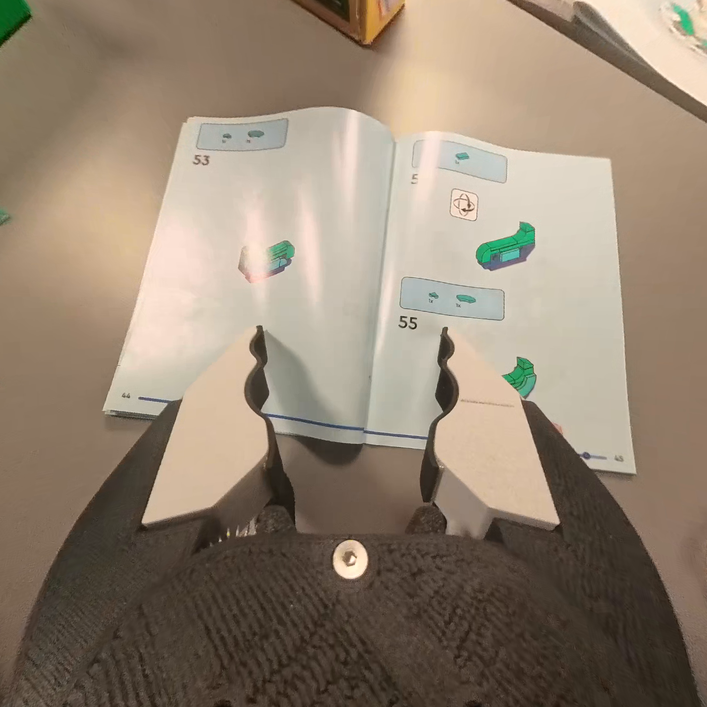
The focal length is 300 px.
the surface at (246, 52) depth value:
7 in
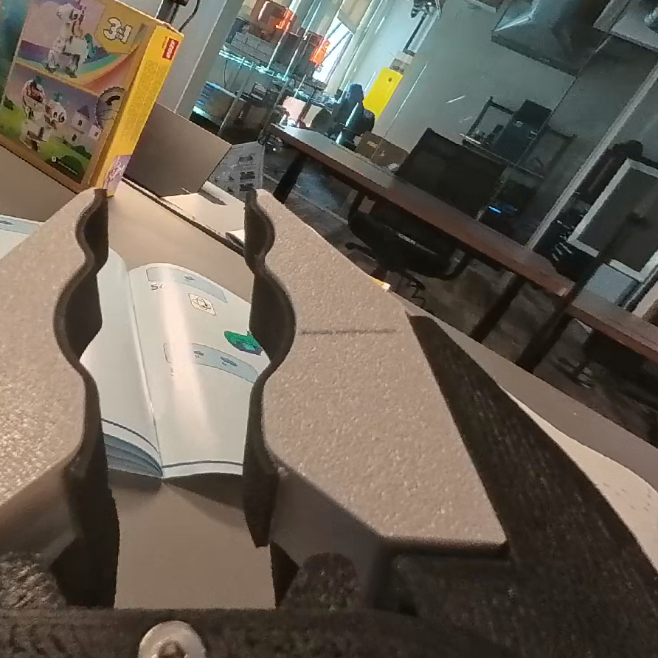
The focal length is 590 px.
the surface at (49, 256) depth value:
4 in
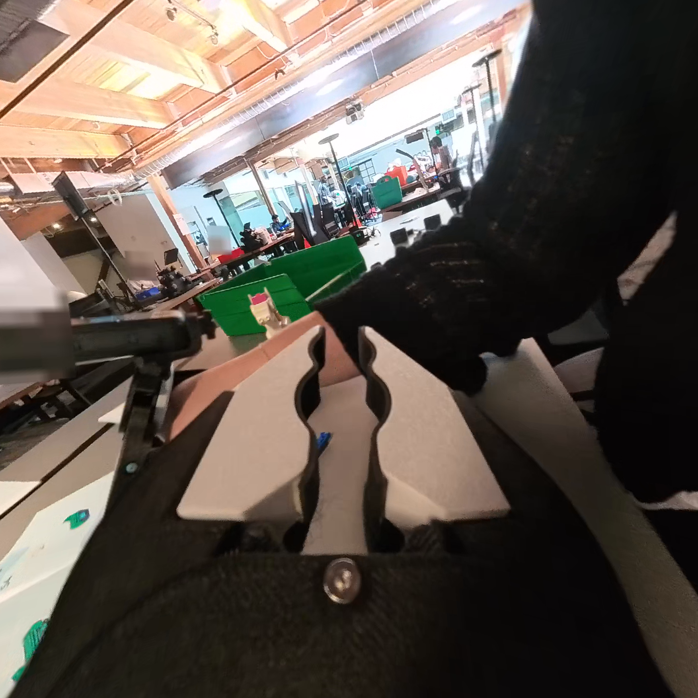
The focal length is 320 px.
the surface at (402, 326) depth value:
9 in
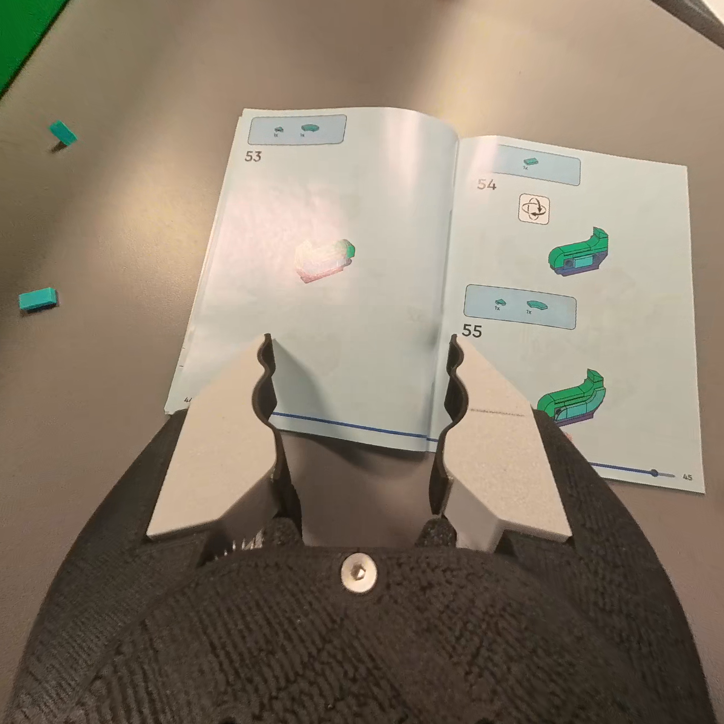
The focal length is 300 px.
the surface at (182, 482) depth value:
3 in
